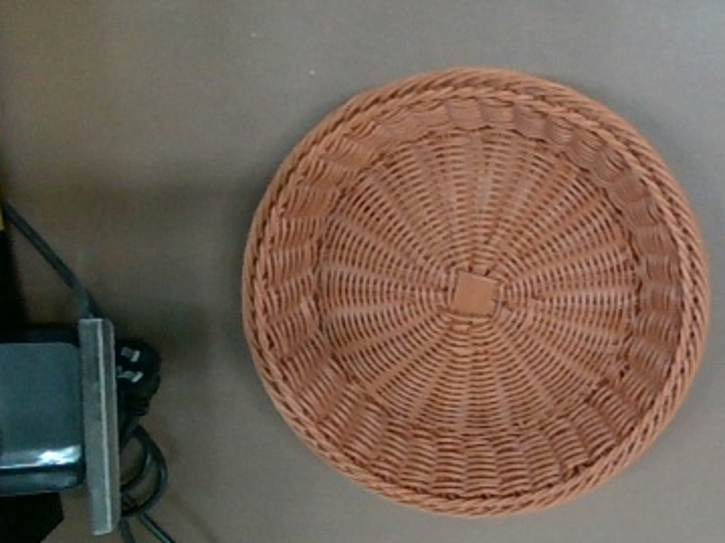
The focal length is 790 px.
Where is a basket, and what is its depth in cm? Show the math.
Location: (479, 299)
Edge pixels: (314, 130), (636, 452)
Apparent span = √((636 - 314)² + (452 - 130)²) = 455 px
Actual span ≈ 28.9 cm
Depth = focal length × actual span / apparent span = 790 × 28.9 / 455 = 50.2 cm
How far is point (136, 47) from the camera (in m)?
0.511
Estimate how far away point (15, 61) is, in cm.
51.8
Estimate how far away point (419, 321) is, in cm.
53.9
